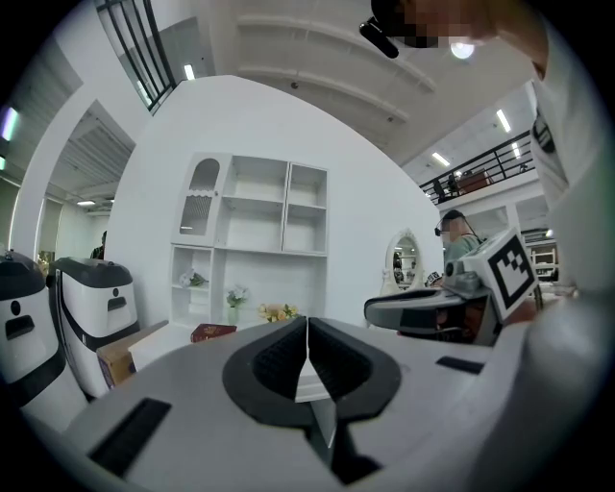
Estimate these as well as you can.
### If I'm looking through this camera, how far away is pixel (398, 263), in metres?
1.40 metres

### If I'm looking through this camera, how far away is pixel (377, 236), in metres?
1.33 metres

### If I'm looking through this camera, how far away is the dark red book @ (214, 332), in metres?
0.64 metres

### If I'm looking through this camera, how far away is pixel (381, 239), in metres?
1.35 metres

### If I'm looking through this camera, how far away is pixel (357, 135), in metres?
1.46 metres

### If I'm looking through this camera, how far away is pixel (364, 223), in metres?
1.31 metres

